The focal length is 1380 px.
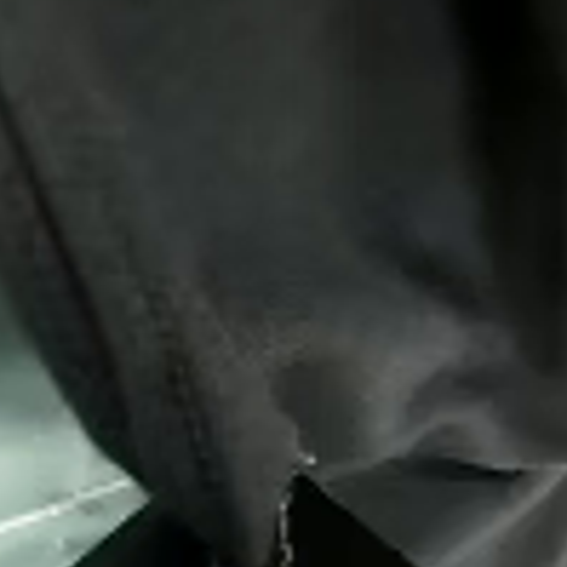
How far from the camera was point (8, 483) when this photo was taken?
172mm

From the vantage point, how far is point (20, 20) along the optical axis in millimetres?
135

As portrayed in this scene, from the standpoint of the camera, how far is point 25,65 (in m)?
0.137

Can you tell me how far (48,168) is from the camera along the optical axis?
5.68 inches

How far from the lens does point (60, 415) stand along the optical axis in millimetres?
173

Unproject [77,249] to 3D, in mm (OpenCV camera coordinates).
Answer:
(-23, -4, 150)

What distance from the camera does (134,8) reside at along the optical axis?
0.482 ft

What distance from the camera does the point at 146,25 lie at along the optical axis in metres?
0.149

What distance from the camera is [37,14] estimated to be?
137 millimetres

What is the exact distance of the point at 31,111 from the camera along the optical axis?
5.51 inches
